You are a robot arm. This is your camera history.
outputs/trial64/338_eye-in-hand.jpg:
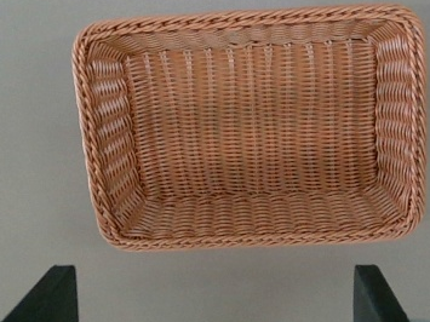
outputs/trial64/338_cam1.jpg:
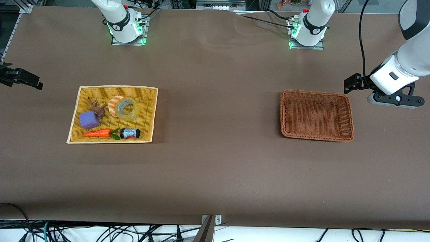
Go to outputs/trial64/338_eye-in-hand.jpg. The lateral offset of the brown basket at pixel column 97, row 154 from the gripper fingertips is 0.140 metres to the left.
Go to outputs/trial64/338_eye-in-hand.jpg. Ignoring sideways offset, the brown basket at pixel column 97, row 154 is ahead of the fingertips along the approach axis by 0.309 metres.
